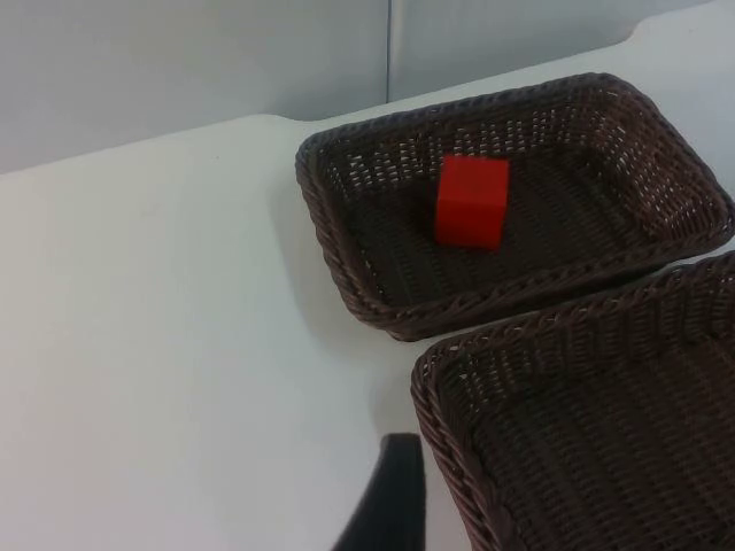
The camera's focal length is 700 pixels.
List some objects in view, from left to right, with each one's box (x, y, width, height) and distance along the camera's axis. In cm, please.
brown wicker basket: [296, 75, 437, 265], 58.9 cm
brown wicker basket: [412, 254, 323, 297], 47.1 cm
red cube: [435, 155, 75, 94], 50.9 cm

